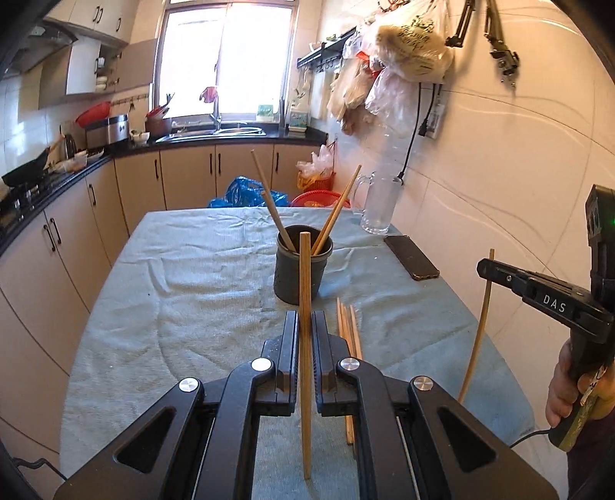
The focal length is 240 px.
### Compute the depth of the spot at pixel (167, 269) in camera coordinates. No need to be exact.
39 cm

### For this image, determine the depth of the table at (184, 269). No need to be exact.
40 cm

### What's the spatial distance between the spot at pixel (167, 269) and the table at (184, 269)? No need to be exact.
4 cm

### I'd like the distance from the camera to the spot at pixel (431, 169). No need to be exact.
63 cm

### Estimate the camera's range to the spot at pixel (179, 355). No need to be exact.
26 cm

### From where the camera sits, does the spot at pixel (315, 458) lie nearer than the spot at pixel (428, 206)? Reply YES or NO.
YES

